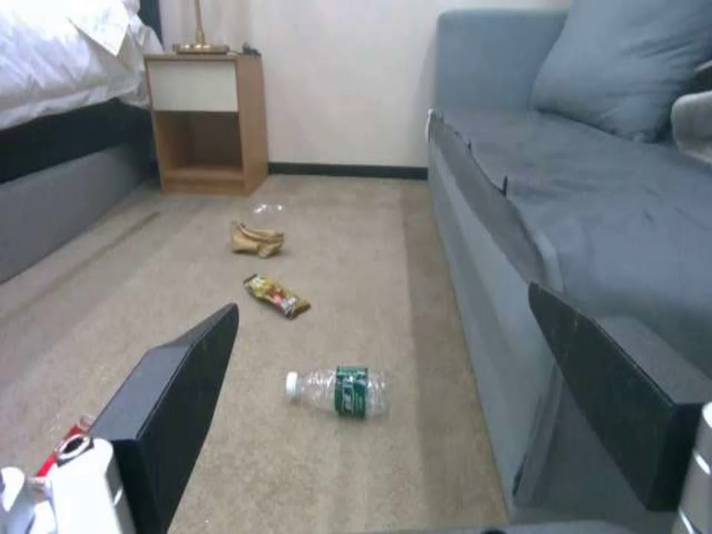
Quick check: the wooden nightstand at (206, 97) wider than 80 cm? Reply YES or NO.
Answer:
NO
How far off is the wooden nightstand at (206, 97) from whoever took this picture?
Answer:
~149 cm
